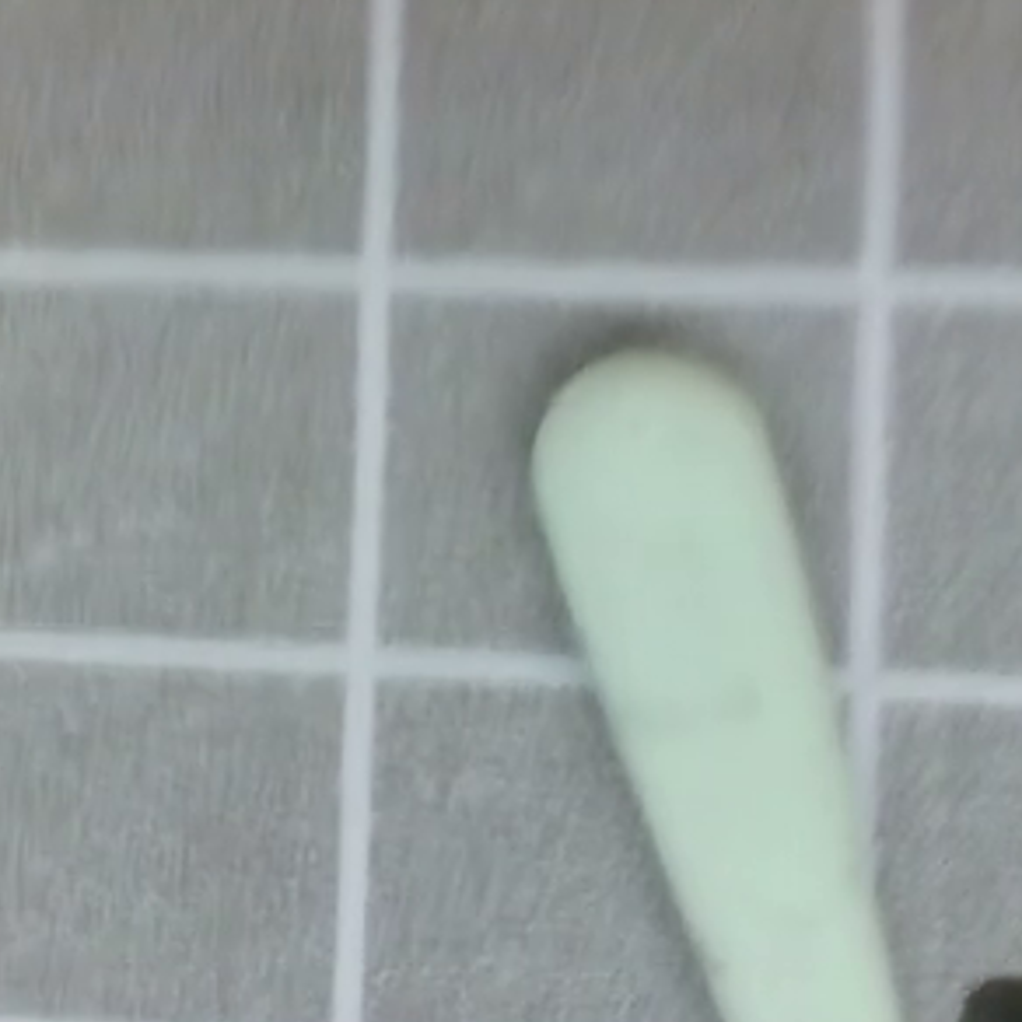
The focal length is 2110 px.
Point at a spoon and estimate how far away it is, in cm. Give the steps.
Location: (729, 778)
Edge pixels: (681, 911), (872, 854)
Span in the image = sqrt((872 - 681)**2 + (911 - 854)**2) = 199 px
Physical span ~ 2.0 cm
Distance from the camera = focal length * physical span / span in the image = 2110 * 2.0 / 199 = 21.2 cm
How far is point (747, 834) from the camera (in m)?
0.217
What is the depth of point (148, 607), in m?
0.227
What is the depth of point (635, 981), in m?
0.218
